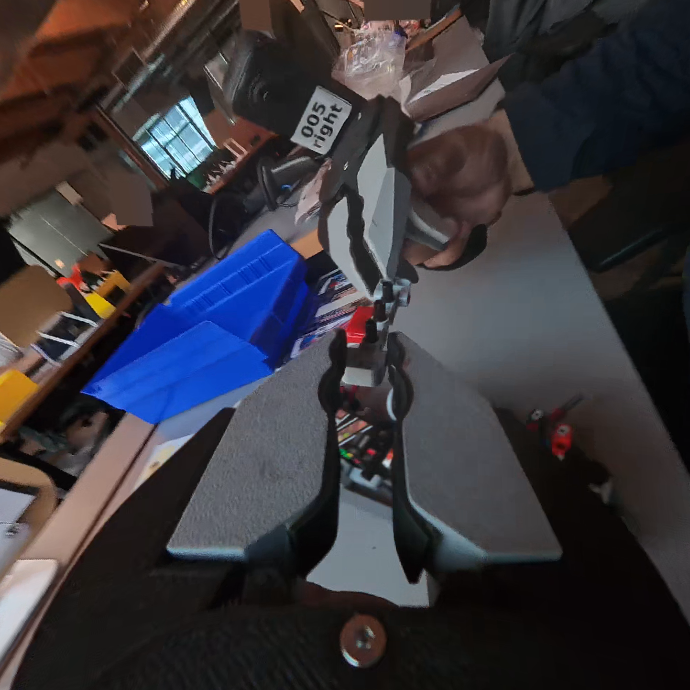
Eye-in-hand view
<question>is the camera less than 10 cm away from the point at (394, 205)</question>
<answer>no</answer>
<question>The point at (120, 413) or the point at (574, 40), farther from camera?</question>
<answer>the point at (120, 413)</answer>
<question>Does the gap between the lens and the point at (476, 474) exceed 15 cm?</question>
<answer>no</answer>
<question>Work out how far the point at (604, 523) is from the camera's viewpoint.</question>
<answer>6.4 cm</answer>
